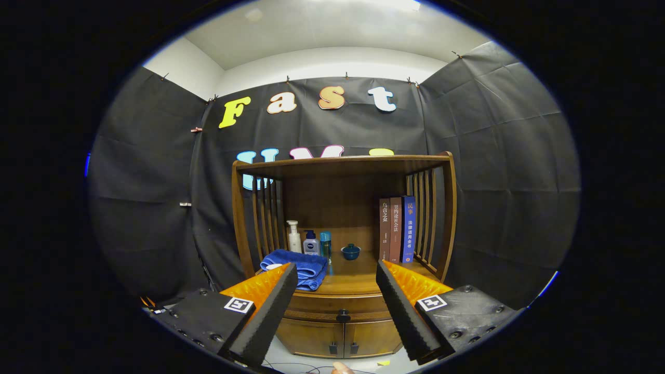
Question: Give the depth of the point at (278, 172) relative to the camera.
Answer: 48.3 cm

Question: Can you tell how far the point at (318, 314) is from the camera?
Answer: 34.1 cm

Question: So is the point at (411, 100) further from the camera than 80 cm, would you say? (yes/no)
Answer: yes

Question: At what distance from the camera does the point at (356, 232) appear?
Answer: 69.1 cm

Question: Estimate the true distance between the point at (350, 249) and the point at (424, 156).
Answer: 43.8 cm

Question: Check the photo: how much farther is the point at (424, 156) than the point at (401, 278)?
Answer: 25.1 cm

Question: Find the depth of the point at (350, 249).
Answer: 59.4 cm

